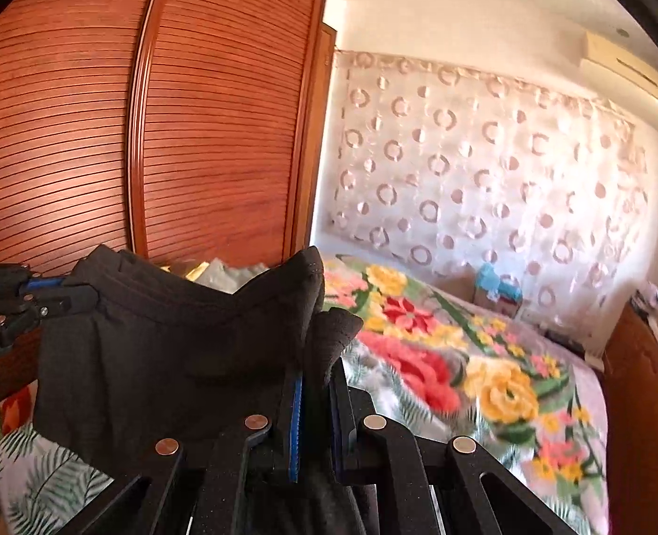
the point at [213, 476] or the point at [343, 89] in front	point at [213, 476]
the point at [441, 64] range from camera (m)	1.5
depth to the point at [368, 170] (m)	2.0
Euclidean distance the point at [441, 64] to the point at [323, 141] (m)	1.1
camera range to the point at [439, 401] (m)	0.7
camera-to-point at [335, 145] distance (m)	2.1
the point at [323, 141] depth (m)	2.2
